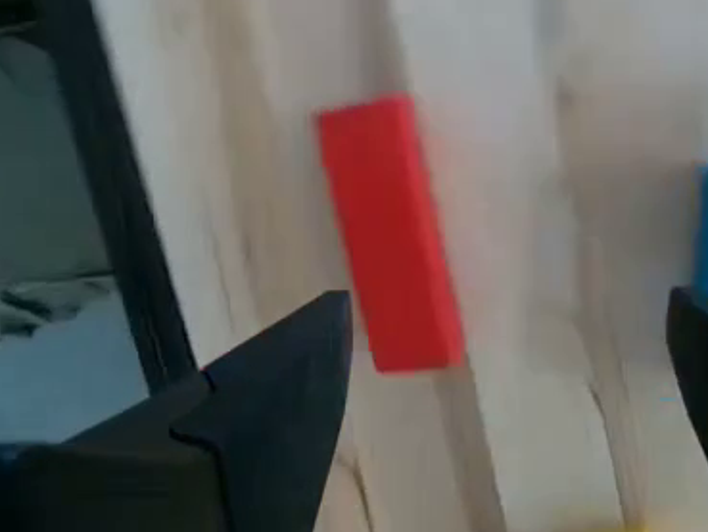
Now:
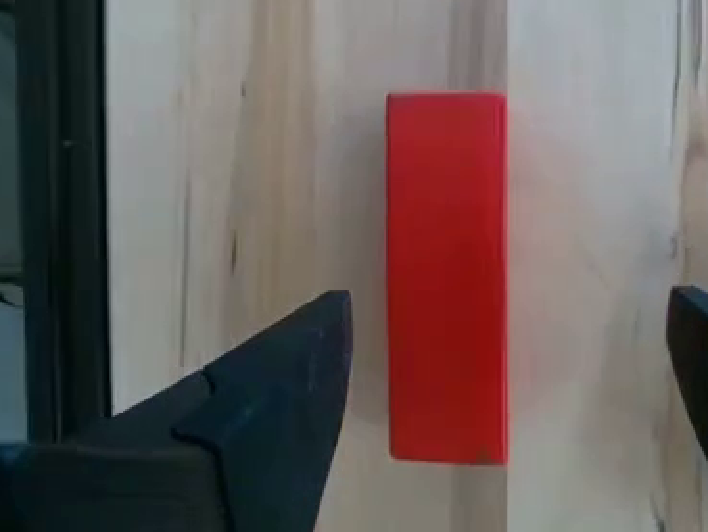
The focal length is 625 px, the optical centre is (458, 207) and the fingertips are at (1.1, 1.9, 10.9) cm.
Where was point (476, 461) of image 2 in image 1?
[445, 367]
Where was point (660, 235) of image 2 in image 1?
[551, 171]
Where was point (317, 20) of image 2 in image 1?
[261, 61]
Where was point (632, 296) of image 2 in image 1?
[539, 224]
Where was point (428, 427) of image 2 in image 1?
[397, 345]
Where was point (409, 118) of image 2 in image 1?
[335, 130]
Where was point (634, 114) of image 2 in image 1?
[510, 79]
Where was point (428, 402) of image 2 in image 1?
[393, 328]
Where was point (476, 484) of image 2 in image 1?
[451, 380]
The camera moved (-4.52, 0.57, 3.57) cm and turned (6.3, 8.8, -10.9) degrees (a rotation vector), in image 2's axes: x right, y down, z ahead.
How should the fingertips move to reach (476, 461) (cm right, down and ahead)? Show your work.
Match in image 1: (445, 367)
Lens distortion: small
Without the rotation = (445, 367) rotated by (-6.3, -8.8, 10.9) degrees = (307, 431)
Parallax in x = 307 - 476 = -169 px
Pixels from centre = 307 - 458 = -151 px
Depth = (focal length * move right - pixels from centre * move ahead) / parallax = (625 * (-4.52) - (-151) * 3.57) / (-169) = (-2825 - (-539.07)) / (-169) = -2285.93 / (-169) = 13.5 cm
Right of the camera = (x - centre x) * depth / focal length = (476 - 458) * 13.5 / 625 = 0.4 cm
Down from the camera = (y - centre y) * depth / focal length = (461 - 207) * 13.5 / 625 = 5.5 cm
From the fingertips = (right, down, depth) - fingertips = (0.4, 5.5, 13.5) - (1.1, 1.9, 10.9) = (-0.7, 3.6, 2.6) cm
Would closing now pinch that exact spot? no
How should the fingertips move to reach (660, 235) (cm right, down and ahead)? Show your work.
Match in image 1: (551, 171)
Lens distortion: small
Without the rotation = (551, 171) rotated by (-6.3, -8.8, 10.9) degrees = (453, 249)
Parallax in x = 453 - 660 = -207 px
Pixels from centre = 453 - 458 = -5 px
Depth = (focal length * move right - pixels from centre * move ahead) / parallax = (625 * (-4.52) - (-5) * 3.57) / (-207) = (-2825 - (-17.85)) / (-207) = -2807.15 / (-207) = 13.6 cm
Right of the camera = (x - centre x) * depth / focal length = (660 - 458) * 13.6 / 625 = 4.4 cm
Down from the camera = (y - centre y) * depth / focal length = (235 - 207) * 13.6 / 625 = 0.6 cm
From the fingertips = (right, down, depth) - fingertips = (4.4, 0.6, 13.6) - (1.1, 1.9, 10.9) = (3.3, -1.3, 2.7) cm
Would closing now pinch that exact spot? no
